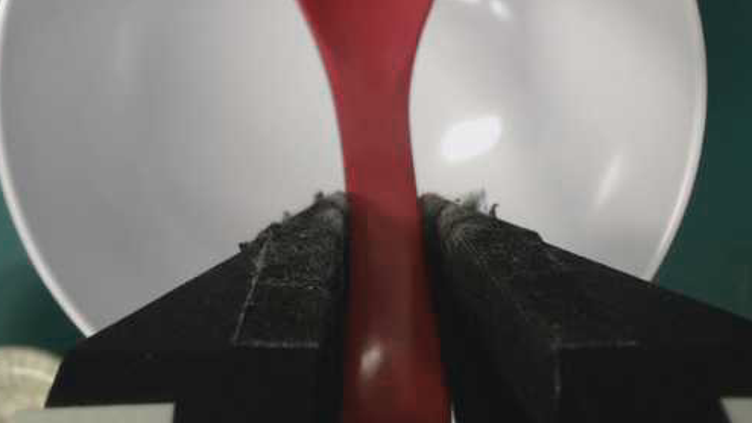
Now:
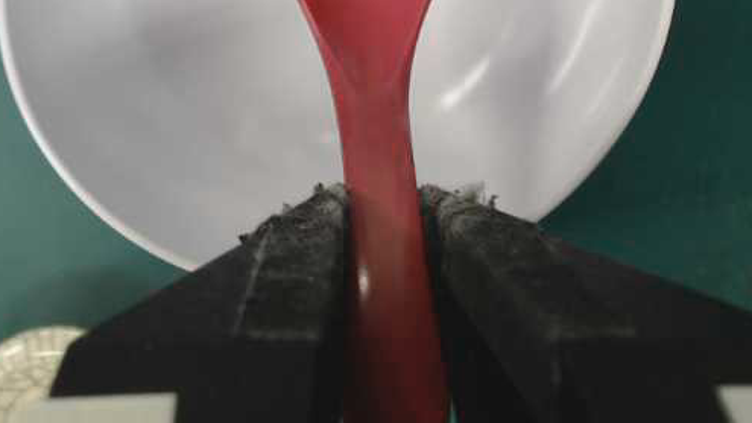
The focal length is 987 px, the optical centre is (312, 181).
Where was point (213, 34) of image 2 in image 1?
[210, 69]
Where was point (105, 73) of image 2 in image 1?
[97, 139]
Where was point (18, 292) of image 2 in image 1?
out of view
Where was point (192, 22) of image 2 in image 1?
[190, 56]
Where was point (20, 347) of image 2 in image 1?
out of view
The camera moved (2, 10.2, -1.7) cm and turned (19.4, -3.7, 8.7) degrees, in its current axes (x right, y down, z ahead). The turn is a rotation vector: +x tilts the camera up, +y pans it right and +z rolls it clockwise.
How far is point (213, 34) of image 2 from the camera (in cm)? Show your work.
Same point in image 1: (210, 69)
Lens distortion: small
With the camera's turn undone = (210, 69) rotated by (-19.4, 3.7, -8.7) degrees = (283, 418)
Shift in y = 418 - 34 = 384 px
Pixels from centre = 418 - 181 = 237 px
Depth = (focal length × move down - pixels from centre × move ahead) / shift = (987 × 10.2 - 237 × (-1.7)) / 384 = (10067.4 - (-402.9)) / 384 = 10470.3 / 384 = 27.3 cm
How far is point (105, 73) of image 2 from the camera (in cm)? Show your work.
Same point in image 1: (97, 139)
Lens distortion: small
With the camera's turn undone = (97, 139) rotated by (-19.4, 3.7, -8.7) degrees = (177, 510)
Shift in y = 510 - 73 = 437 px
Pixels from centre = 510 - 181 = 329 px
Depth = (focal length × move down - pixels from centre × move ahead) / shift = (987 × 10.2 - 329 × (-1.7)) / 437 = (10067.4 - (-559.3)) / 437 = 10626.7 / 437 = 24.3 cm
